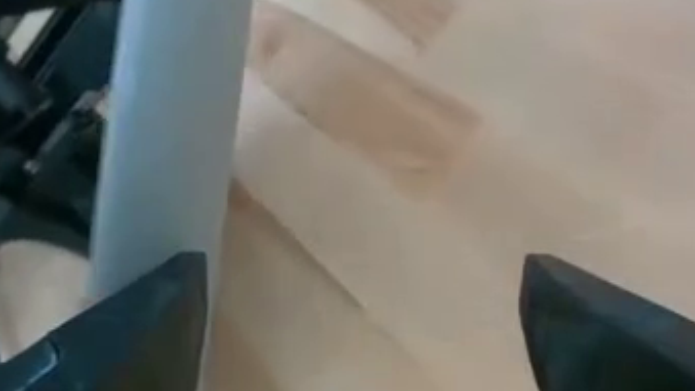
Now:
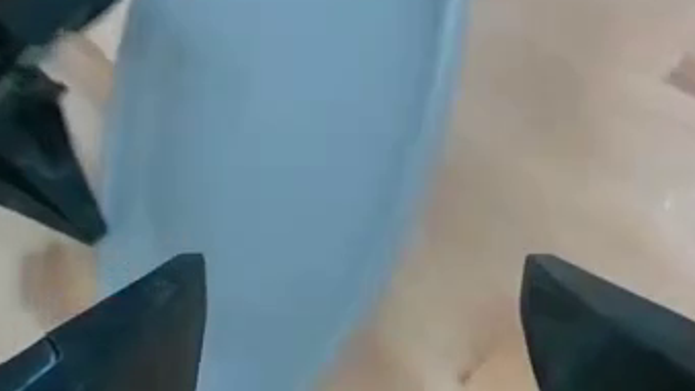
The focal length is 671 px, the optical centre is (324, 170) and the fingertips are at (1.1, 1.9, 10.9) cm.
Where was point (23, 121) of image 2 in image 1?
[79, 164]
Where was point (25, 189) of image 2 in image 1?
[81, 231]
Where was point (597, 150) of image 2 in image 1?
[692, 184]
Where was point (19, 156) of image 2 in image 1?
[76, 198]
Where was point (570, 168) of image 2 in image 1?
[661, 202]
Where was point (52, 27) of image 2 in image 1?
[104, 70]
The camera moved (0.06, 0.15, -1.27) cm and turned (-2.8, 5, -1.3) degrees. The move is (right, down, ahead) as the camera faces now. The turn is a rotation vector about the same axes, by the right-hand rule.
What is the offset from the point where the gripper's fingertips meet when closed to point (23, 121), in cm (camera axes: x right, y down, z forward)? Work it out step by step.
Match in image 1: (79, 164)
Lens distortion: small, but the parallax is too slight for a reliable depth
Depth by eye ≈ 30.4 cm
Right of the camera = (x − centre x) × depth ÷ focal length = (23 − 324) × 30.4 ÷ 671 = -13.6 cm
Down from the camera = (y − centre y) × depth ÷ focal length = (121 − 170) × 30.4 ÷ 671 = -2.2 cm
From the fingertips = (right, down, depth) − fingertips = (-13.6, -2.2, 30.4) − (1.1, 1.9, 10.9) = (-14.7, -4.1, 19.5) cm
Would closing now pinch that exact spot? no
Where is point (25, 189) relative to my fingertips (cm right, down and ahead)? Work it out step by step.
Match in image 1: (81, 231)
Lens distortion: small, but the parallax is too slight for a reliable depth
Depth by eye ≈ 30.6 cm
Right of the camera = (x − centre x) × depth ÷ focal length = (25 − 324) × 30.6 ÷ 671 = -13.6 cm
Down from the camera = (y − centre y) × depth ÷ focal length = (189 − 170) × 30.6 ÷ 671 = 0.9 cm
From the fingertips = (right, down, depth) − fingertips = (-13.6, 0.9, 30.6) − (1.1, 1.9, 10.9) = (-14.7, -1.0, 19.7) cm
Would closing now pinch that exact spot? no
